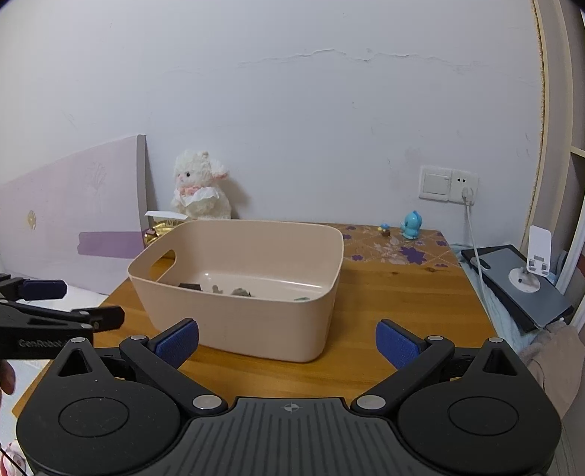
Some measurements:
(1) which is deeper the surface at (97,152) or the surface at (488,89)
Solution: surface at (97,152)
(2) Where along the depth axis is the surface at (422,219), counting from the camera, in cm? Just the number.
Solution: 70.9
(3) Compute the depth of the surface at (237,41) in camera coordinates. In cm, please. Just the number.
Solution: 58.1
